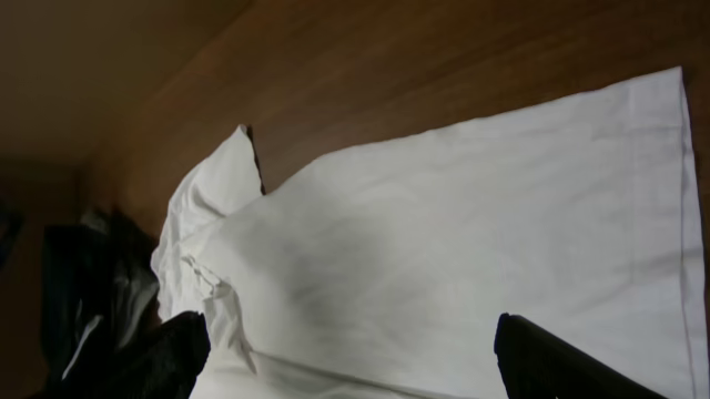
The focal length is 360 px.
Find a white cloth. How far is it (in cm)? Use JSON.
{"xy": [516, 212], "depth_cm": 28.9}
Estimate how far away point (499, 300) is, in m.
0.294
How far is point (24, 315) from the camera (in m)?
0.833
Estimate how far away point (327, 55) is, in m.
0.416
